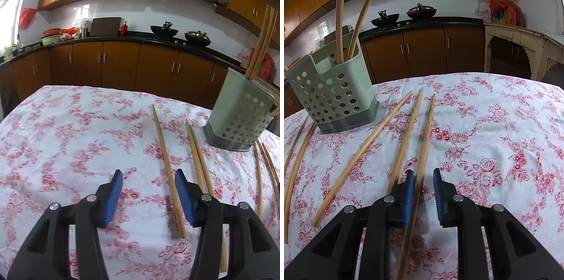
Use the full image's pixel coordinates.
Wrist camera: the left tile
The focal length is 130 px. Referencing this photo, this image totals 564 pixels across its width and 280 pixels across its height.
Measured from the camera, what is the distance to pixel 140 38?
1.040 m

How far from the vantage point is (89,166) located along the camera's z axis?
167 millimetres

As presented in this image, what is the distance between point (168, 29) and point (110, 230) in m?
1.506

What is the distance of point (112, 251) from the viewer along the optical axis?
96 mm

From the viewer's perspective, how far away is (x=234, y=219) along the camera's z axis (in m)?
0.056

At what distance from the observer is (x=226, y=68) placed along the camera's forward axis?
3.293 ft

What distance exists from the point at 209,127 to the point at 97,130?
21.1 centimetres

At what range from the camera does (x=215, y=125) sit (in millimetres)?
218

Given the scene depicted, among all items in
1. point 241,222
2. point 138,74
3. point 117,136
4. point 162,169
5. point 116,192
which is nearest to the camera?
point 241,222

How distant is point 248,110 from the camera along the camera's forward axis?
0.525 ft

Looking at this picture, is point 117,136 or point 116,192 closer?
point 116,192

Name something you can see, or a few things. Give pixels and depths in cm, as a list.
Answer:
- pale green perforated utensil holder (241, 117): 17.4 cm

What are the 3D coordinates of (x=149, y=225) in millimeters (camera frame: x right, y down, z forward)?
(9, 93, 122)

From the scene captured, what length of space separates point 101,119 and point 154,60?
1149mm

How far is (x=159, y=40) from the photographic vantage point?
1050 millimetres

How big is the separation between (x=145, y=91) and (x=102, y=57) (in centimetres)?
59.7

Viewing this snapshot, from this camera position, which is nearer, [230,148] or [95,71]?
[230,148]

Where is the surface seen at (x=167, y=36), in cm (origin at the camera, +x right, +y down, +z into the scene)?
(27.3, -111.7, 107.3)
